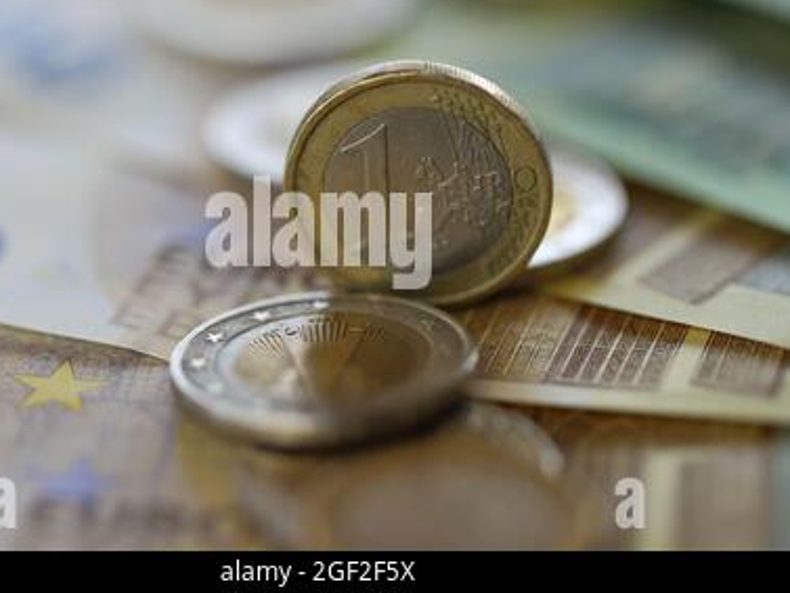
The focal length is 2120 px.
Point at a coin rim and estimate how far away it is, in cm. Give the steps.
Position in the image: (321, 424)
Edge pixels: (179, 399), (474, 371)
Apparent size = √((474 − 179)² + (399 − 371)²) = 296 px
Real size ≈ 2.5 cm
Depth = focal length × real size / apparent size = 2120 × 2.5 / 296 = 17.9 cm
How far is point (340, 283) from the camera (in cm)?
20.2
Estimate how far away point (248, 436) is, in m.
0.181
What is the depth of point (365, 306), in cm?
19.7
